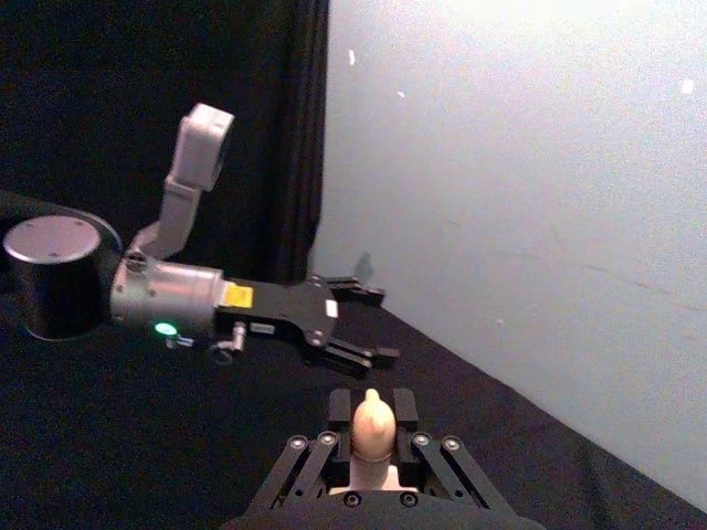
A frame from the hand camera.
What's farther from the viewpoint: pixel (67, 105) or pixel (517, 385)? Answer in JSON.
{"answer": "pixel (67, 105)"}
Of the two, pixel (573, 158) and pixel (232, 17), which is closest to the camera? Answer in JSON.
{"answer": "pixel (573, 158)"}
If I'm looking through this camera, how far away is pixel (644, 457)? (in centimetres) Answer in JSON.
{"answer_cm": 42.0}
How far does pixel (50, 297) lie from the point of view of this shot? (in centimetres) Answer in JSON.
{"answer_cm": 29.7}
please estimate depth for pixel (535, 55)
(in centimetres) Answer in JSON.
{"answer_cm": 50.8}
